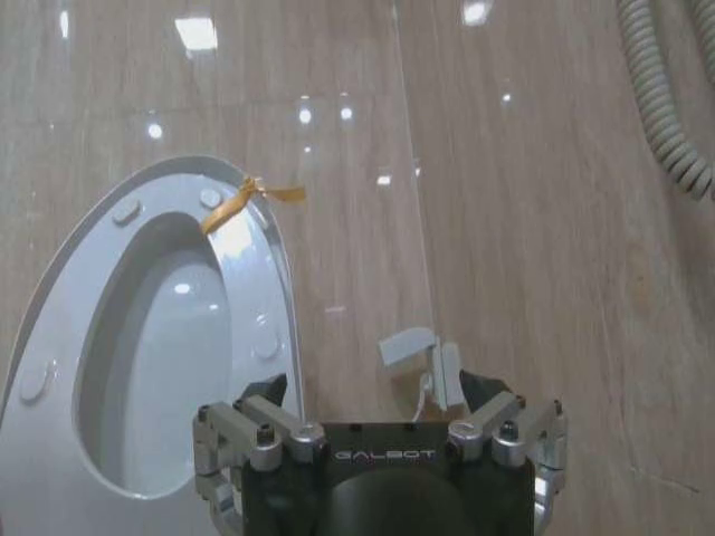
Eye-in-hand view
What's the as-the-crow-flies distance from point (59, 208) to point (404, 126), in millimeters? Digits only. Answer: 862
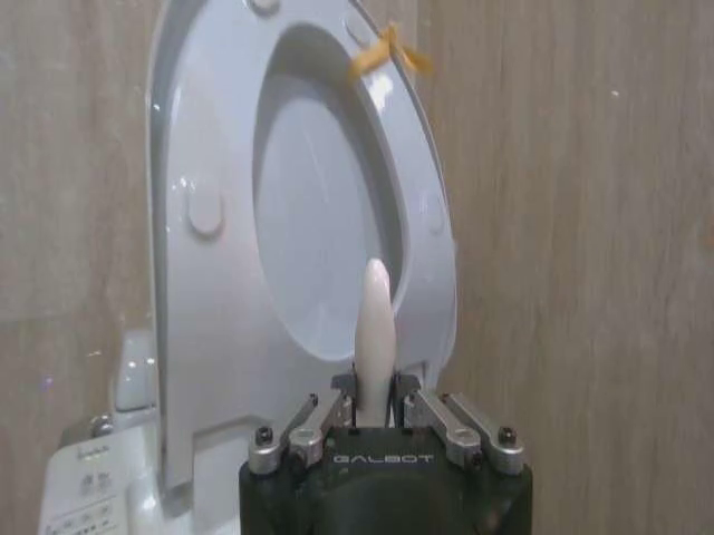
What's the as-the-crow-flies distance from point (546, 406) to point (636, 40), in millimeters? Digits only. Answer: 498
